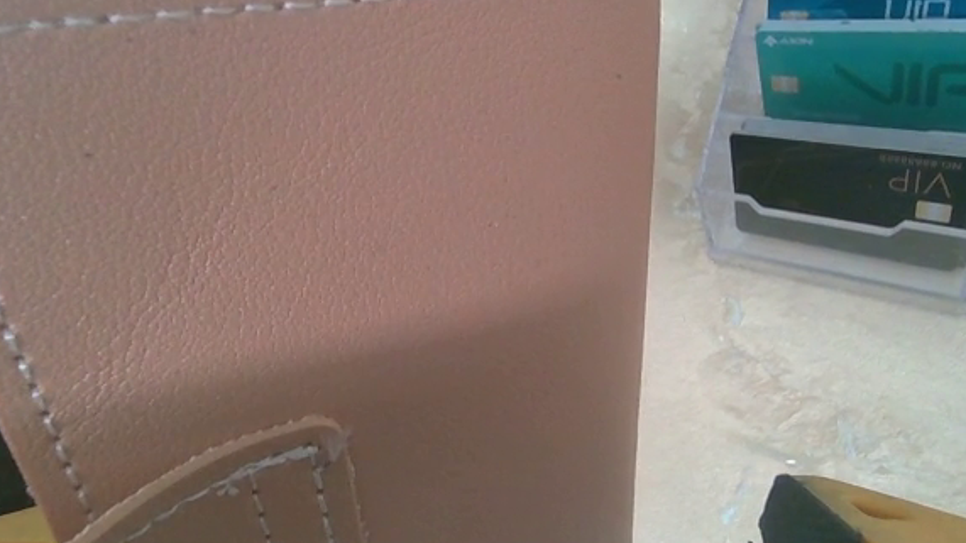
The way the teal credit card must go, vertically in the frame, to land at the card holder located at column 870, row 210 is down.
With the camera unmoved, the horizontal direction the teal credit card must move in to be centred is left.
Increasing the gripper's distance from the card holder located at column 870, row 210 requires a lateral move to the left.
